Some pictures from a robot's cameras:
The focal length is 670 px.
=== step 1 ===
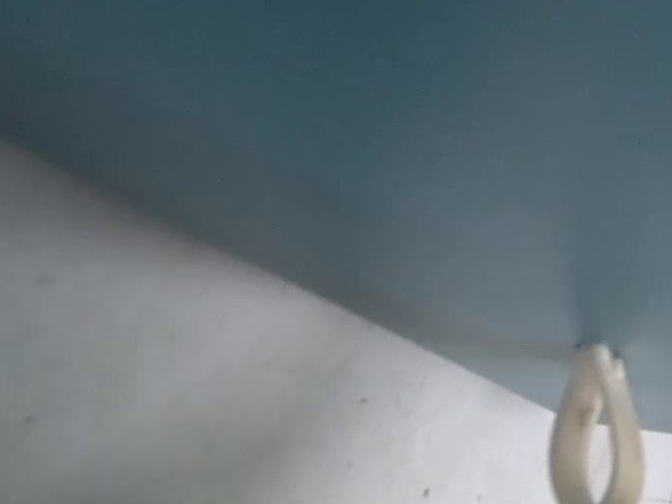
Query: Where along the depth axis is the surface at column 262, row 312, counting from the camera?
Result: 9.4cm
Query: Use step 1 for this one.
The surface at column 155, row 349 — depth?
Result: 8.1cm
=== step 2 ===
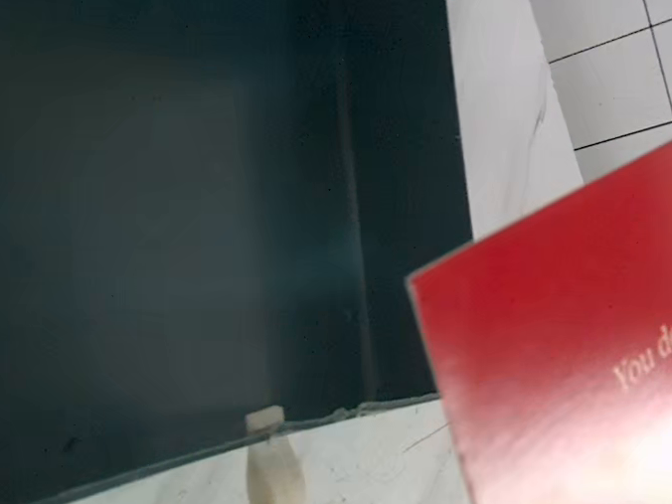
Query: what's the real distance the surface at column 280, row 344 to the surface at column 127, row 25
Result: 11.3cm
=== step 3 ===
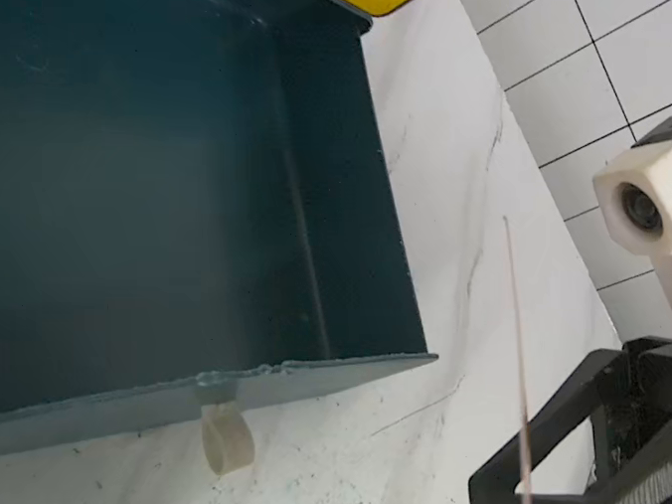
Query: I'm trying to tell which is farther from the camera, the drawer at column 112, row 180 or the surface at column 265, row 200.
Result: the surface at column 265, row 200
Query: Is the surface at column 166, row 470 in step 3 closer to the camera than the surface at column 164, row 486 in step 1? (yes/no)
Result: no
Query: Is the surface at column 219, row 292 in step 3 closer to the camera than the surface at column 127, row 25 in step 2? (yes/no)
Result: no
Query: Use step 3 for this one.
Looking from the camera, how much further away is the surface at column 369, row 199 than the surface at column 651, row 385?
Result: 10.6cm
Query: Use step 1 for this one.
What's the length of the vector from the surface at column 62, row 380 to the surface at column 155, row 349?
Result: 1.0cm
